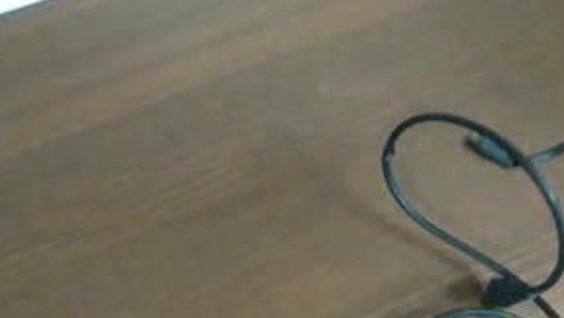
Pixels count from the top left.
Along the camera's viewing axis, point (487,119) is 52.5 centimetres out.
Along the camera's viewing axis, point (533,189) is 49.1 centimetres out.
Along the camera's viewing axis, point (10,185) is 47.8 centimetres out.
Along the camera's viewing axis, point (64,189) is 47.7 centimetres out.
